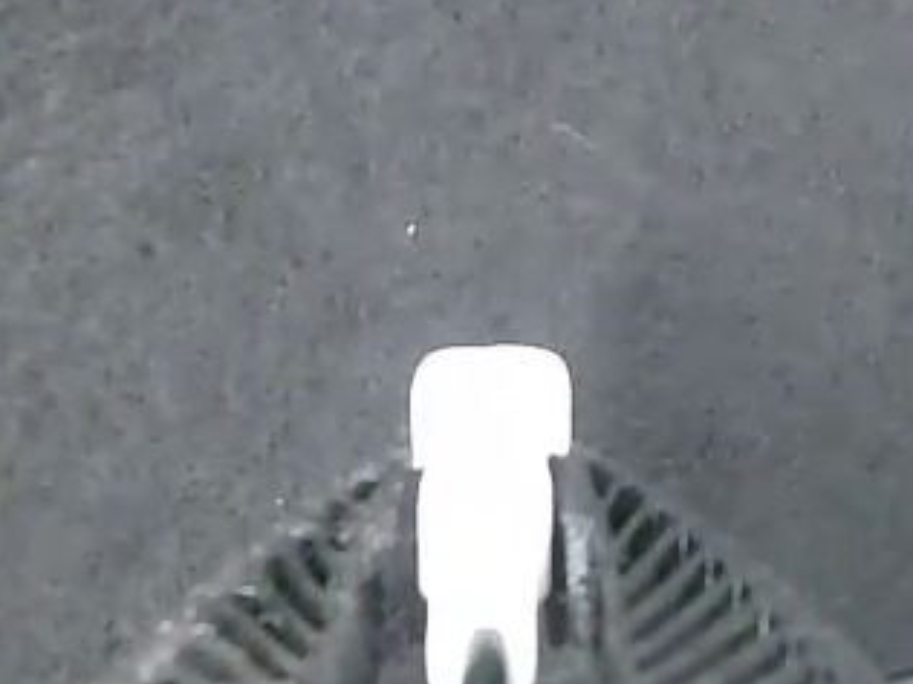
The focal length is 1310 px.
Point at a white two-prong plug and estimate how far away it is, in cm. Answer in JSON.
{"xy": [489, 477], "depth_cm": 12.2}
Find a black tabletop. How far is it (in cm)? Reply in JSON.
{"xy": [99, 1], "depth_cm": 16.3}
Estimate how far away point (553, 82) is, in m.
0.168
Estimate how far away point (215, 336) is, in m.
0.162
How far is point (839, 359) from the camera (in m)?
0.170
